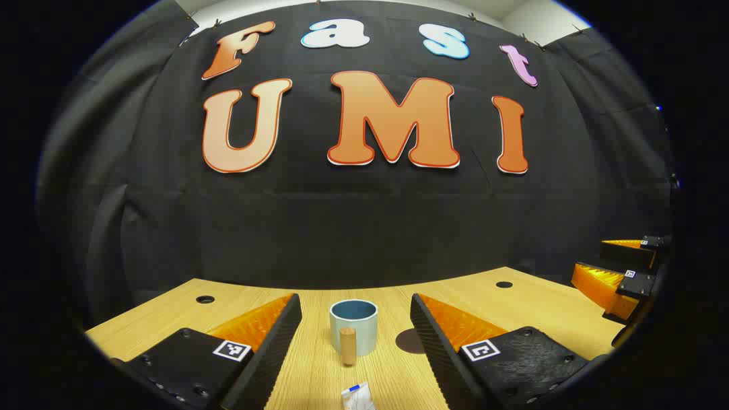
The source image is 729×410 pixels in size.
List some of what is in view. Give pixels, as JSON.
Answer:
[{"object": "cup", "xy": [353, 326]}, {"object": "coaster", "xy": [410, 341]}]

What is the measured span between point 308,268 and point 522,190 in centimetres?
76.2

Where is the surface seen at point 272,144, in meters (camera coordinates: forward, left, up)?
(0.548, 0.259, 0.196)

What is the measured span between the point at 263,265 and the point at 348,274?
258mm

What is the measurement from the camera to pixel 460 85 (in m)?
0.573

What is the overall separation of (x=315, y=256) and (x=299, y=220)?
0.416 feet

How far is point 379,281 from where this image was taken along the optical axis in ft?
1.952

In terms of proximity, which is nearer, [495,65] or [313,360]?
[313,360]

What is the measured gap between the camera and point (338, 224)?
589mm

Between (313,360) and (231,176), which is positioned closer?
(313,360)

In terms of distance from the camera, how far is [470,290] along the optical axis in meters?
0.496

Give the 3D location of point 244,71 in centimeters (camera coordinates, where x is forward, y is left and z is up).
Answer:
(52.7, 41.4, 53.4)

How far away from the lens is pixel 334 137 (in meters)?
0.564

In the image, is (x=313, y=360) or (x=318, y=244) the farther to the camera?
(x=318, y=244)

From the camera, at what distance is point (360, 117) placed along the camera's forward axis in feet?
1.832

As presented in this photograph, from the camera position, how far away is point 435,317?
0.101m

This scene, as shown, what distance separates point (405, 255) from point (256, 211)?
1.505 ft

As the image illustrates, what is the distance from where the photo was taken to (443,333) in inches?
3.25
